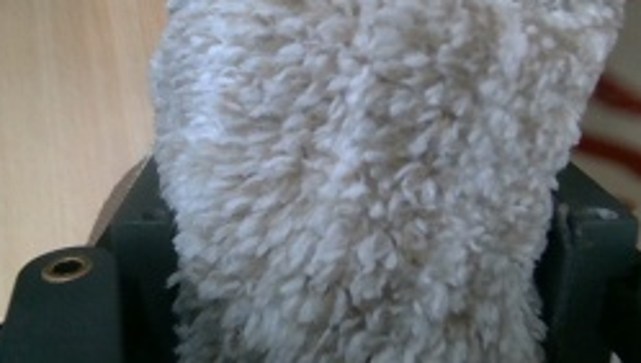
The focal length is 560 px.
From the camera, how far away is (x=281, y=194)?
69 mm

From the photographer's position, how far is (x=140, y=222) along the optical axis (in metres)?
0.071

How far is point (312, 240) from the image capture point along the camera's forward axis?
0.068m

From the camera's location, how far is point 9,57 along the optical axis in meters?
0.213

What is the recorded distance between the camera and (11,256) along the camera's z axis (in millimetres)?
190

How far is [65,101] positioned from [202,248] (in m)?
0.157

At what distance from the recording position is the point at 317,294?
68 mm

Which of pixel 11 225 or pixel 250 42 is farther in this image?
pixel 11 225

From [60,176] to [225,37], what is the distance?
0.493ft

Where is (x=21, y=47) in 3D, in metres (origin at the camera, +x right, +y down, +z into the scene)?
(-0.118, -0.053, 0.213)

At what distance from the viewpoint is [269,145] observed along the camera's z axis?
6.9cm

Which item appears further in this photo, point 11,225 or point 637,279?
point 11,225

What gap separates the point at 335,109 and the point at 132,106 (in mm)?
144

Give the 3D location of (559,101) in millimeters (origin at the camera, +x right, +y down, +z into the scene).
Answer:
(30, -10, 71)

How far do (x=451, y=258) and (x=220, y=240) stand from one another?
0.029m

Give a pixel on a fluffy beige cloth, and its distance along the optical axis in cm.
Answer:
(377, 117), 6.7 cm

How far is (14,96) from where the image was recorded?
0.208 metres
